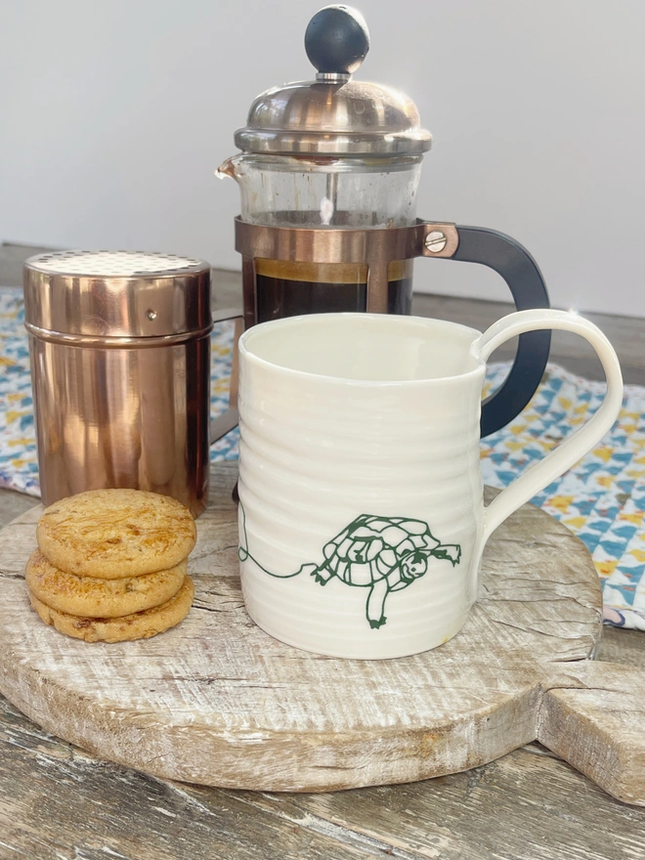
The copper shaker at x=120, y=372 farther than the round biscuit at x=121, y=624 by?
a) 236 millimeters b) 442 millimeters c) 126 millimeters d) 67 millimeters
d
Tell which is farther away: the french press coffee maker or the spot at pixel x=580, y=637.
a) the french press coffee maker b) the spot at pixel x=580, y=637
a
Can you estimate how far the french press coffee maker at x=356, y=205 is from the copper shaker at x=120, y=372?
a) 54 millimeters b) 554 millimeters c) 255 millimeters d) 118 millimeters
d
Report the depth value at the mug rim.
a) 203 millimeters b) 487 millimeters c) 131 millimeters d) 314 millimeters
b
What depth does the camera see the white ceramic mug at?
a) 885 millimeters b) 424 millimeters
b
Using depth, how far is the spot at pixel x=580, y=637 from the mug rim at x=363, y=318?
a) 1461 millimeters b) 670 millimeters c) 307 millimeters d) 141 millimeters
d
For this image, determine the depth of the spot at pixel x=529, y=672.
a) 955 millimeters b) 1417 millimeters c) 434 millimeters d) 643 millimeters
c
